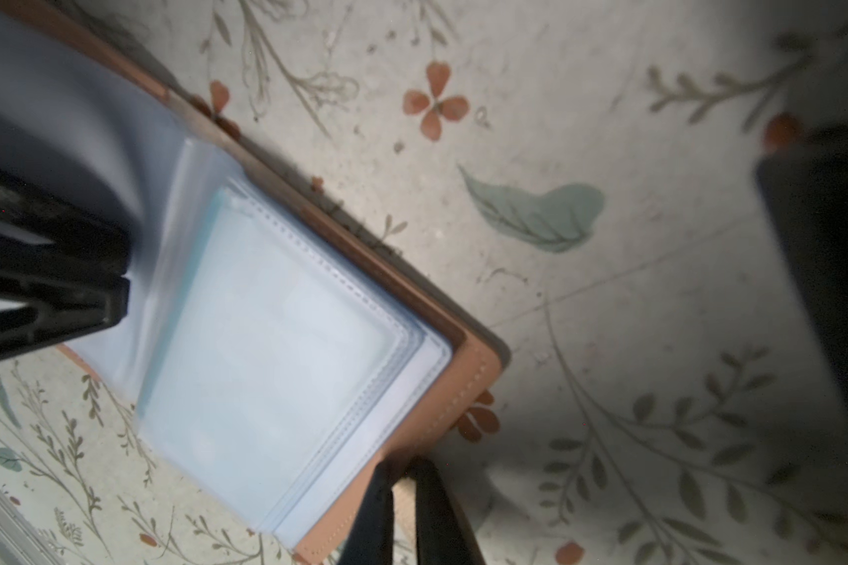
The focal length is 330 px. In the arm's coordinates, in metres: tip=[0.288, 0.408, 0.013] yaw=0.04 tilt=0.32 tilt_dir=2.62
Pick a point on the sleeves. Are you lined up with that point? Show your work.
Sleeves: at (282, 336)
Spot straight below the gripper: (410, 481)
Gap right in the image ≈ -0.033 m
Gap up in the image ≈ 0.039 m
Image right, in the arm's axes = (cos(yaw), sin(yaw)) = (cos(0.04), sin(0.04)) = (0.999, 0.040)
Image up, in the arm's axes = (-sin(yaw), cos(yaw)) = (-0.040, 0.999)
Move = gap right * image right + gap up * image up = -0.033 * (0.999, 0.040) + 0.039 * (-0.040, 0.999) = (-0.035, 0.038) m
Target = tip + move = (0.288, 0.408) + (-0.035, 0.038) = (0.253, 0.446) m
Length of the move = sqrt((-0.035)^2 + 0.038^2) = 0.052 m
Lined up (within 0.02 m)? 0.052 >= 0.02, so no
